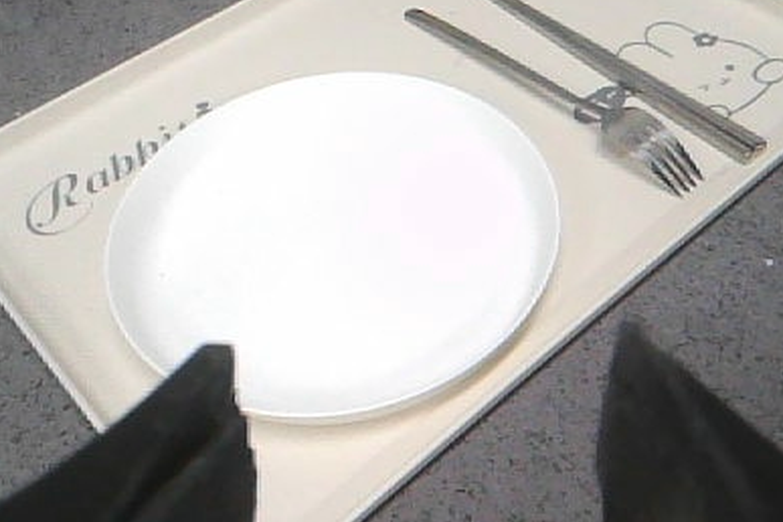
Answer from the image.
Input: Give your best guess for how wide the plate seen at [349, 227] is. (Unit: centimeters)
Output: 18.0 cm
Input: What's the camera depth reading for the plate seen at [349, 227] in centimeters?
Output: 41.9 cm
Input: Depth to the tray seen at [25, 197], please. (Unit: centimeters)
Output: 45.0 cm
